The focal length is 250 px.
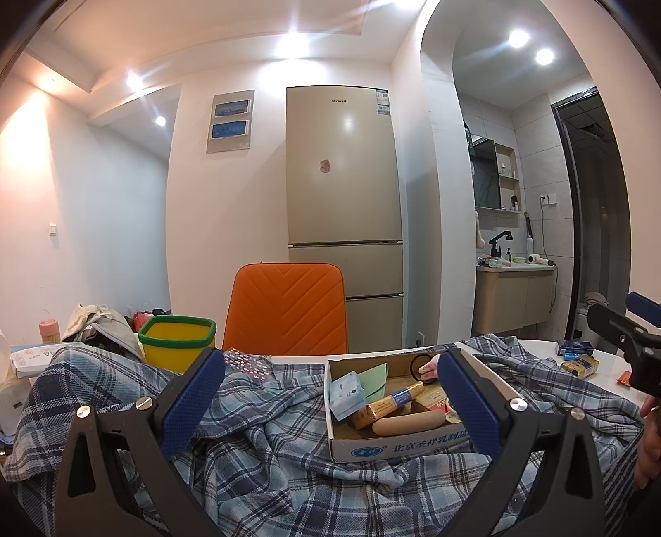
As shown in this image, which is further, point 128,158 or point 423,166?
point 128,158

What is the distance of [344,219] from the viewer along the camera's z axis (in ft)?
3.562

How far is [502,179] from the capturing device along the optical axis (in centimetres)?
161.2

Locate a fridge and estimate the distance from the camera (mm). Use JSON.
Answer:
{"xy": [343, 207], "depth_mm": 1079}

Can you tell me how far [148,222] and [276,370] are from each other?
333.9 centimetres

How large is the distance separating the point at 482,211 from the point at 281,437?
1.985 meters

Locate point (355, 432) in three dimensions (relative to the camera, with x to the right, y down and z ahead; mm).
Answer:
(31, 187, 262)

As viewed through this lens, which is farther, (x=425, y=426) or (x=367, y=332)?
(x=367, y=332)

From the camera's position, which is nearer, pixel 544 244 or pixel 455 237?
pixel 455 237

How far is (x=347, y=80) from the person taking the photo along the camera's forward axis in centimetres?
147.2

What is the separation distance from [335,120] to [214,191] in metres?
0.932

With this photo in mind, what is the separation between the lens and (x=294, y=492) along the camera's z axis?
0.564 ft

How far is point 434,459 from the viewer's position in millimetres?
186

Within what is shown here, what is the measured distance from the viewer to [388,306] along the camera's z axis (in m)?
1.148

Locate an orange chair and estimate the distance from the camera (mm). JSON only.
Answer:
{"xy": [287, 310], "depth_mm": 705}

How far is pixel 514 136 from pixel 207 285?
2869 mm

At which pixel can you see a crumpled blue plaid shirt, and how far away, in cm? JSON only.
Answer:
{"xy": [265, 446], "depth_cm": 21.2}

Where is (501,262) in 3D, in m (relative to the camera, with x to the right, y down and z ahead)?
(1.098, -0.083, 1.350)

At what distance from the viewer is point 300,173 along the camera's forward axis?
3.433 feet

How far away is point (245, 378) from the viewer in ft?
1.153
